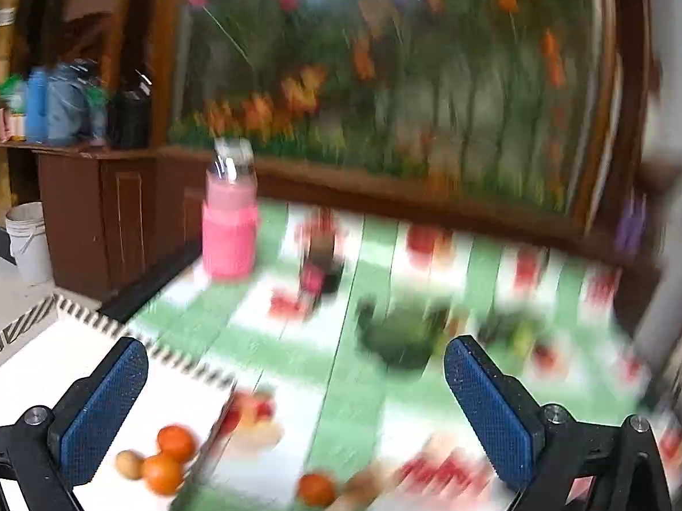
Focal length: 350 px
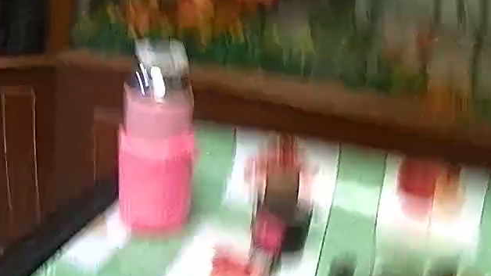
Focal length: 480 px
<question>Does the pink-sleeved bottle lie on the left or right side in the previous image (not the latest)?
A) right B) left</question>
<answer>B</answer>
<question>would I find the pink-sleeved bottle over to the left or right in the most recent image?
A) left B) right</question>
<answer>A</answer>
